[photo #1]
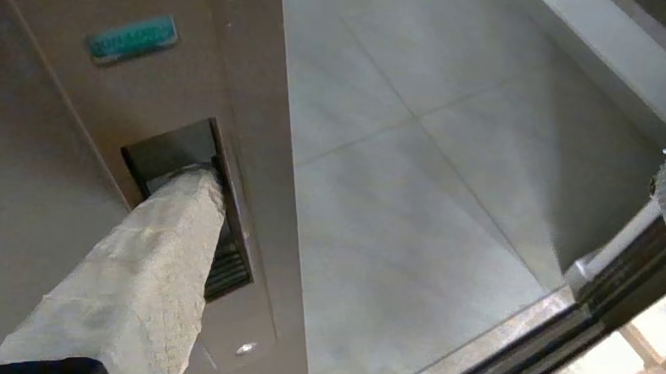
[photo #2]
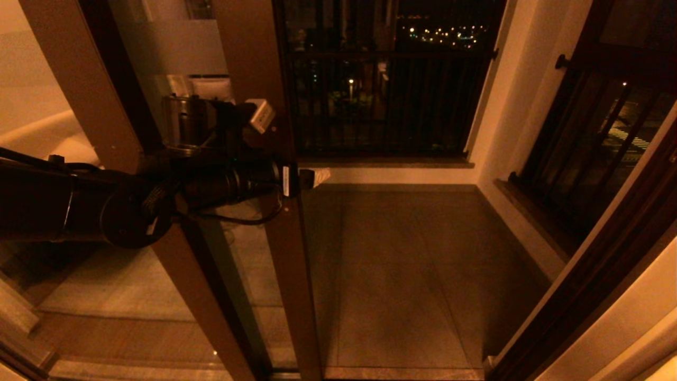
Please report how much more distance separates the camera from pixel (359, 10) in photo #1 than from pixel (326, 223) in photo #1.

0.35 m

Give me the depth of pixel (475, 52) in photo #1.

1.66 m

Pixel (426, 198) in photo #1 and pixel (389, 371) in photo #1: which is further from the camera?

Pixel (426, 198) in photo #1

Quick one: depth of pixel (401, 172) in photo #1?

1.45 m

